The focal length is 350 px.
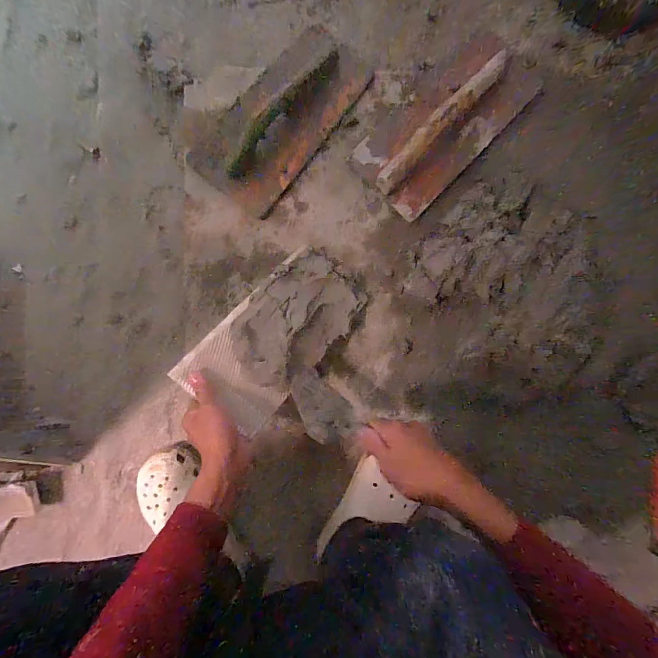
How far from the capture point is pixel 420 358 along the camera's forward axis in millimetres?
549

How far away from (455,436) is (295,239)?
0.40 meters

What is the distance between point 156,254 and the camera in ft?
1.82

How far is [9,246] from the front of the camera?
53.6cm

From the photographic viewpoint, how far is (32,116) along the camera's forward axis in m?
0.55

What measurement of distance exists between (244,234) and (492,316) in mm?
389

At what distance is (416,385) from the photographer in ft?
1.82

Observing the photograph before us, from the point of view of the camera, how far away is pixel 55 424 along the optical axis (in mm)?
538

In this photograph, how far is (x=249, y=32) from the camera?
22.53 inches

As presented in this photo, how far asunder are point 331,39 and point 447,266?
0.42 m

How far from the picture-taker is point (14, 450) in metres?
0.52

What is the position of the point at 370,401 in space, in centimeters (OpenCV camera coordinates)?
(6.6, 11.6, 55.6)

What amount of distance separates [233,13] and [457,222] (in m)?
0.50

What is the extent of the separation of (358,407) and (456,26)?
645 millimetres

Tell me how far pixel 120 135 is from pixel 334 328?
1.524 ft

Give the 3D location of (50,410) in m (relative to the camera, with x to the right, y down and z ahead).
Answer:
(-0.431, 0.126, 0.540)

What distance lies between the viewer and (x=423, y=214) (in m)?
0.56

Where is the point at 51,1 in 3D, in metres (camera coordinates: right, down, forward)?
(-0.447, -0.528, 0.561)
